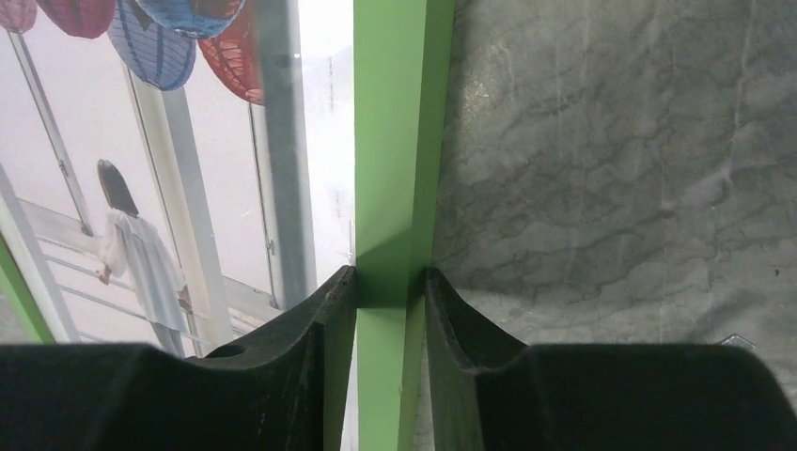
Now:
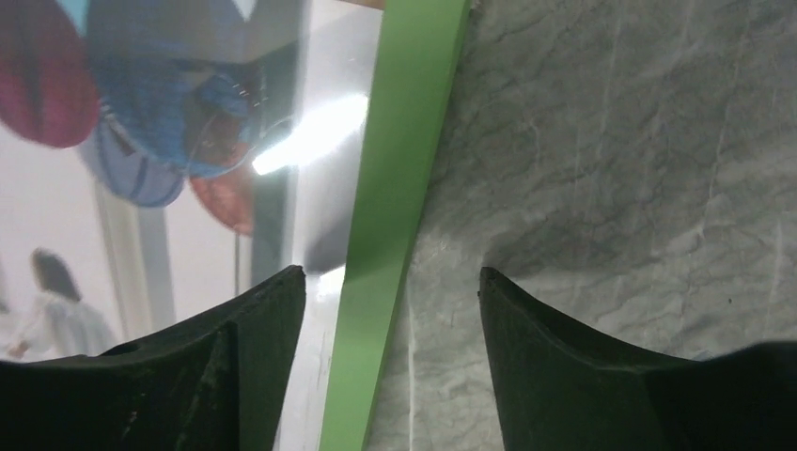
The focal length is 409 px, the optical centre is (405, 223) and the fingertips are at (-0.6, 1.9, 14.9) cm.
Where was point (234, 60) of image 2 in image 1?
out of view
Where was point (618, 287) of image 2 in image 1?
[623, 250]
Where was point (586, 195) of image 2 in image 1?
[574, 132]
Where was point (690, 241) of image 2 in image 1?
[713, 190]
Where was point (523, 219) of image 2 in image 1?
[502, 163]
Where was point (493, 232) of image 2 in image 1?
[472, 179]
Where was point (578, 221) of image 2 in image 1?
[566, 164]
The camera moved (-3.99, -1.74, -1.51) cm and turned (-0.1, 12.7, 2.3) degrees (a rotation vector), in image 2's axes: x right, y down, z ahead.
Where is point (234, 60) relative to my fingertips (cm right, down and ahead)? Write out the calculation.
Same point in image 1: out of view, so can't triangulate
Estimated depth ≈ 13.1 cm
Right of the camera = (x - centre x) · depth / focal length = (234 - 405) · 13.1 / 409 = -5.5 cm
Down from the camera = (y - centre y) · depth / focal length = (60 - 223) · 13.1 / 409 = -5.2 cm
Offset = (right, down, depth) - fingertips = (-5.5, -5.2, 13.1) - (-0.6, 1.9, 14.9) = (-4.9, -7.1, -1.8) cm
Would the fingertips close on that exact spot? no
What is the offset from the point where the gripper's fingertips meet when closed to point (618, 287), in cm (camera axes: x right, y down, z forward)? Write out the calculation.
Same point in image 1: (623, 250)
Lens distortion: small
With the camera's turn undone = (623, 250) rotated by (0.1, -12.7, -2.3) degrees = (518, 241)
Parallax in x = 518 - 618 = -100 px
Pixels from centre = 518 - 405 = 113 px
Depth = (focal length · move right - pixels from centre · move ahead) / parallax = (409 · (-3.99) - 113 · (-1.51)) / (-100) = (-1631.91 - (-170.63)) / (-100) = -1461.28 / (-100) = 14.6 cm
Right of the camera = (x - centre x) · depth / focal length = (618 - 405) · 14.6 / 409 = 7.6 cm
Down from the camera = (y - centre y) · depth / focal length = (287 - 223) · 14.6 / 409 = 2.3 cm
Offset = (right, down, depth) - fingertips = (7.6, 2.3, 14.6) - (-0.6, 1.9, 14.9) = (8.2, 0.4, -0.3) cm
Would the fingertips close on that exact spot? no
